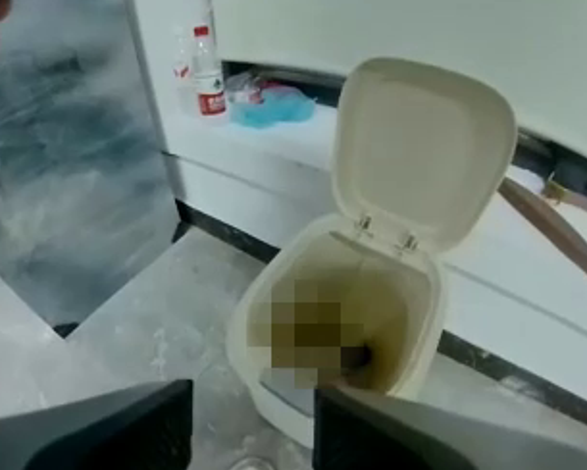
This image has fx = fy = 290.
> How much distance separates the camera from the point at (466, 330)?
60.8 cm or so.
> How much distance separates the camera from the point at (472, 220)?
31.3 cm or so.
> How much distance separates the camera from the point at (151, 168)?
71.8 cm or so.
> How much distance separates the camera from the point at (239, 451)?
51.6 cm or so.
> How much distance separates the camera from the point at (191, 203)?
88.7 cm or so.
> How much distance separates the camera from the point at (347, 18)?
52.5 cm or so.
